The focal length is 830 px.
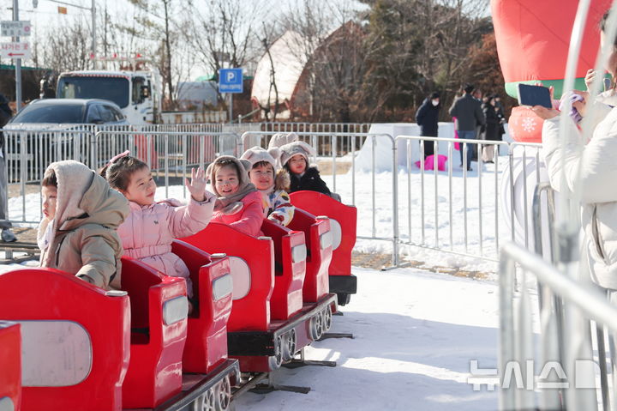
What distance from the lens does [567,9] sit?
27.6 feet

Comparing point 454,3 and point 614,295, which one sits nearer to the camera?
point 614,295

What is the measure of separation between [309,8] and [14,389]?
28009 mm

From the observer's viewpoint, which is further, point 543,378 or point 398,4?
point 398,4

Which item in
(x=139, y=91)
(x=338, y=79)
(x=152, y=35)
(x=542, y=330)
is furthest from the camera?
(x=152, y=35)

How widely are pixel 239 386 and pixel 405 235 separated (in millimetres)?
5424

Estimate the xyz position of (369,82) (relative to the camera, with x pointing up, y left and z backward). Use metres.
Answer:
(4.52, -2.26, -30.59)

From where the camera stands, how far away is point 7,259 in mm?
8453

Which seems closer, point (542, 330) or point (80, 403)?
point (542, 330)

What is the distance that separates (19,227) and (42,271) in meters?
8.28

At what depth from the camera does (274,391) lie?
4594mm

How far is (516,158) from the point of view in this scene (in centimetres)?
730

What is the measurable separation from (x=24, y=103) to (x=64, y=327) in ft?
112

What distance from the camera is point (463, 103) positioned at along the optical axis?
1769 centimetres

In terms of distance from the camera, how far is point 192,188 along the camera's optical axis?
13.9ft

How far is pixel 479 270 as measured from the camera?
7961 mm

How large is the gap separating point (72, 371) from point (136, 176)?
1.36 m

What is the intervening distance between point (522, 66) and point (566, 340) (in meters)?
6.14

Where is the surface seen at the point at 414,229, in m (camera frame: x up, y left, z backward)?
(-0.29, -1.29, -10.07)

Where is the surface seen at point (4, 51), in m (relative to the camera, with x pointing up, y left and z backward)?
(3.56, 7.05, -19.23)

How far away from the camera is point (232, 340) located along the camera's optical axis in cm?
439

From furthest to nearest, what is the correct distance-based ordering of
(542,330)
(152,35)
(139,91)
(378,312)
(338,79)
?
(152,35), (338,79), (139,91), (378,312), (542,330)

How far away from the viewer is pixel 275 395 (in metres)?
4.52
